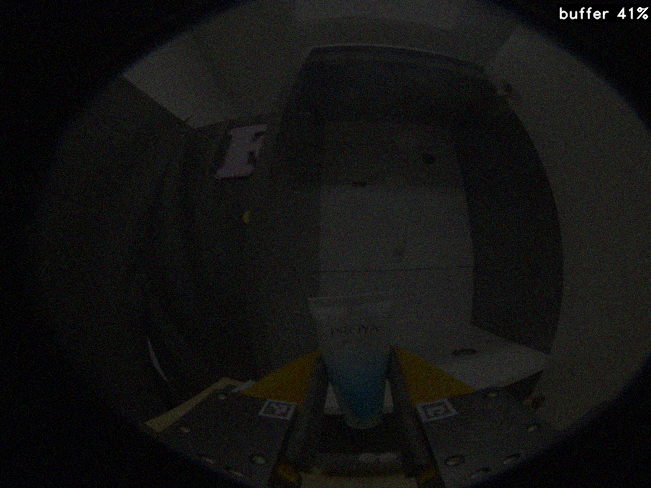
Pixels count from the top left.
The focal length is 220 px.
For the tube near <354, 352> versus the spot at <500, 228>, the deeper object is the spot at <500, 228>.
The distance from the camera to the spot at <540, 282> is 8.2 inches.
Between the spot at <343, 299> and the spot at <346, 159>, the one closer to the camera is the spot at <343, 299>.
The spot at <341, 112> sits 20.1 inches from the camera.
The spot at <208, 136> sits 35.7 inches from the camera.
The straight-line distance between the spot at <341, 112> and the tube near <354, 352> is 25.1 inches.
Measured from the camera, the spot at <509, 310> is 11.2 inches away.
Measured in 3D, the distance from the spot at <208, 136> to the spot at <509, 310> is 56.1 inches.
